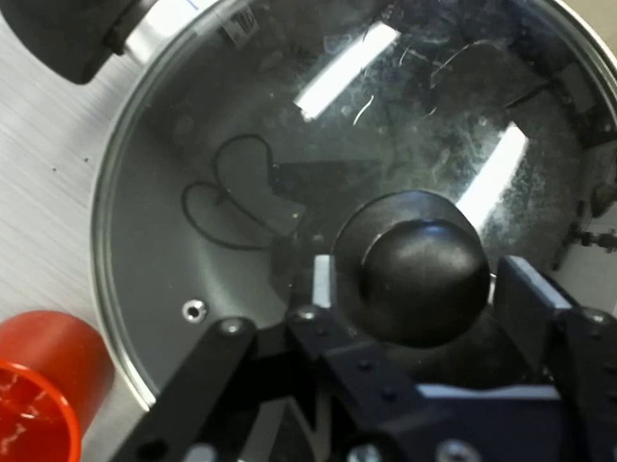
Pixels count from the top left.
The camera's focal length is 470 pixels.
camera range to pixel <487, 126> ... 8in.
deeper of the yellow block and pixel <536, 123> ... Yellow block not found.
sensor-to-pixel <191, 321> distance ... 8in.
